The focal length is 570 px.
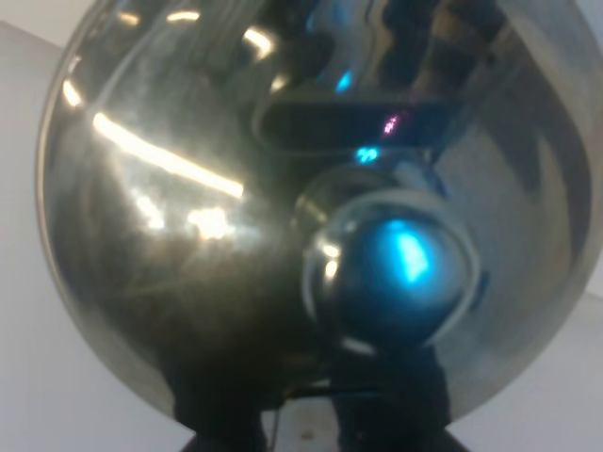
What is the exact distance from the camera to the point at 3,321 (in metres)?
0.294
